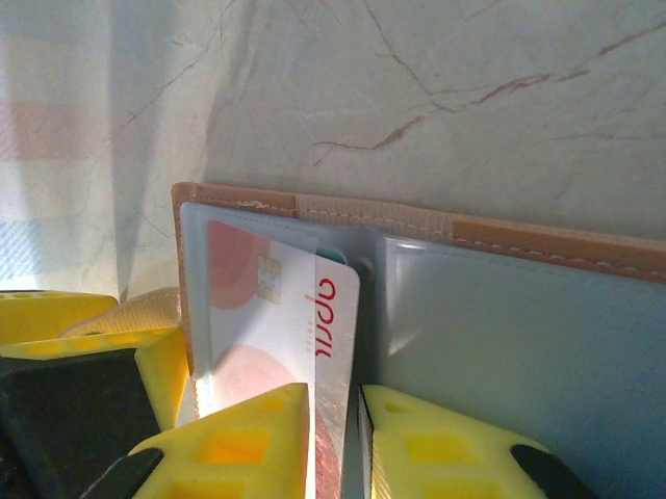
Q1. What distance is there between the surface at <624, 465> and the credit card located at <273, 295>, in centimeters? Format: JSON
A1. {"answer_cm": 7.5}

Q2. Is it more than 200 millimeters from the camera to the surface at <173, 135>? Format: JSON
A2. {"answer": false}

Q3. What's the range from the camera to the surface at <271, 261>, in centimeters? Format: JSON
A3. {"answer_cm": 10.1}

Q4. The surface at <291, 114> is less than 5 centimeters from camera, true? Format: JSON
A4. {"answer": false}

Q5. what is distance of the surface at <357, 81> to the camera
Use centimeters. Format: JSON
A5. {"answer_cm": 8.7}

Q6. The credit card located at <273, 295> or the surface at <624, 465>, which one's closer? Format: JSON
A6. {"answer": "surface at <624, 465>"}

